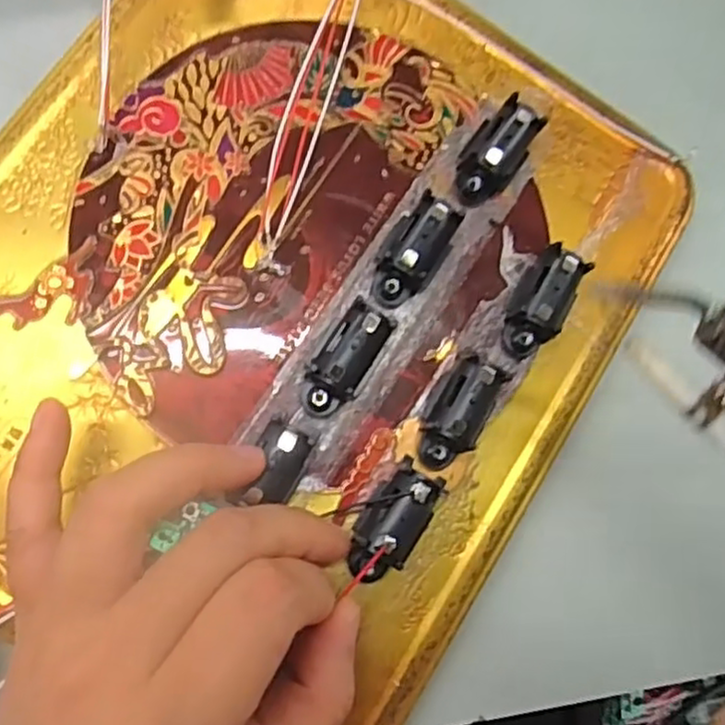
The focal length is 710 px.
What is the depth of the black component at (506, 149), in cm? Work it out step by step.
Endpoints: (532, 108), (459, 201)
Actual span ≈ 3.7 cm
Apparent span = √((532 − 459)² + (201 − 108)²) = 118 px
Depth = focal length × actual span ÷ apparent span = 710 × 3.7 ÷ 118 = 22.3 cm
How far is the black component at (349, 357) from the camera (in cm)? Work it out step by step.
Endpoints: (380, 312), (307, 412)
Actual span ≈ 3.6 cm
Apparent span = √((380 − 307)² + (412 − 312)²) = 124 px
Depth = focal length × actual span ÷ apparent span = 710 × 3.6 ÷ 124 = 20.6 cm
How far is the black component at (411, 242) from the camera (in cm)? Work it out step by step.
Endpoints: (446, 203), (379, 304)
Actual span ≈ 3.7 cm
Apparent span = √((446 − 379)² + (304 − 203)²) = 121 px
Depth = focal length × actual span ÷ apparent span = 710 × 3.7 ÷ 121 = 21.7 cm
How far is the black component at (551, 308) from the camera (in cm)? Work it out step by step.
Endpoints: (568, 250), (513, 358)
Actual span ≈ 3.7 cm
Apparent span = √((568 − 513)² + (358 − 250)²) = 121 px
Depth = focal length × actual span ÷ apparent span = 710 × 3.7 ÷ 121 = 21.7 cm
